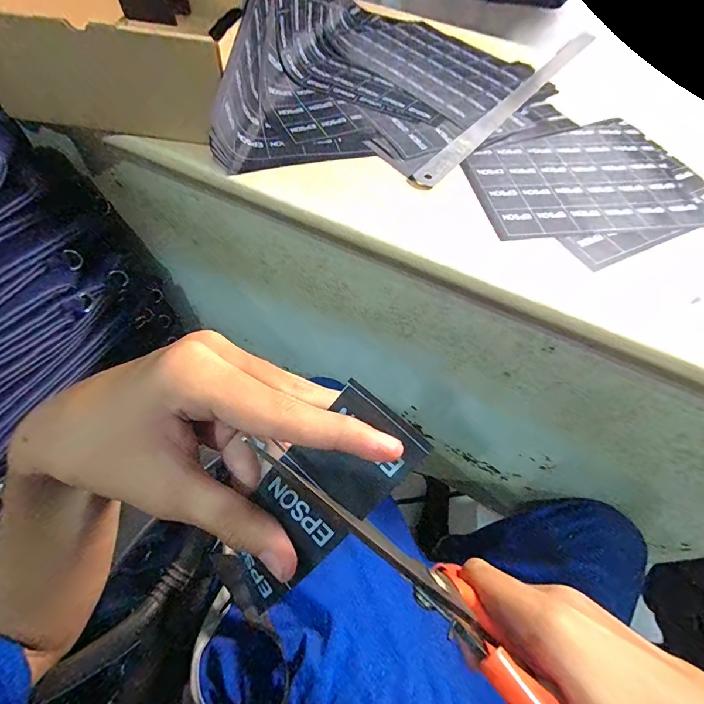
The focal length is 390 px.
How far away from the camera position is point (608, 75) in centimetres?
64.2

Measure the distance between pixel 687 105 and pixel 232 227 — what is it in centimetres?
76.5

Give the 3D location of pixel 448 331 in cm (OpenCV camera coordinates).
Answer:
(11.7, -2.5, 46.8)

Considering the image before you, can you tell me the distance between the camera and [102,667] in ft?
1.308

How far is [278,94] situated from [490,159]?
275 millimetres

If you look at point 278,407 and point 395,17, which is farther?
point 395,17

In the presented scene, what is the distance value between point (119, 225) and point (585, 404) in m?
0.698

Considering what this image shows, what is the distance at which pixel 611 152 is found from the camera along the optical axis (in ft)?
1.618

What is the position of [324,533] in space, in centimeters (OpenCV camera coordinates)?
(-1.1, 7.2, 15.4)

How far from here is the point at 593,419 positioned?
461 mm

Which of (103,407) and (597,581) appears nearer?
(103,407)

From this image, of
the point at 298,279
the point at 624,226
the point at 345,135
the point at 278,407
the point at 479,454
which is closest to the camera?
the point at 278,407

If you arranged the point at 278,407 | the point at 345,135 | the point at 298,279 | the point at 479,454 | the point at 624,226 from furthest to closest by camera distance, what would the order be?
the point at 479,454 > the point at 298,279 > the point at 345,135 > the point at 624,226 > the point at 278,407

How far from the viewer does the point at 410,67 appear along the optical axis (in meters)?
0.582

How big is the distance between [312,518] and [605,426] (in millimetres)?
443

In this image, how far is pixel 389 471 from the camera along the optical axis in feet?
0.485

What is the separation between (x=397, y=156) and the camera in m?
0.452

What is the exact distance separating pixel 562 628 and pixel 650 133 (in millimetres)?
654

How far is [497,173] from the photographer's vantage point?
1.481 feet

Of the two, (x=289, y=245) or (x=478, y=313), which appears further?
(x=289, y=245)

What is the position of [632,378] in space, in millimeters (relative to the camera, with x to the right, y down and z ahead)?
(276, 26, 382)

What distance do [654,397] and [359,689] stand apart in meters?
0.381

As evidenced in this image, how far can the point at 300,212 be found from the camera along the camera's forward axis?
39.4 cm
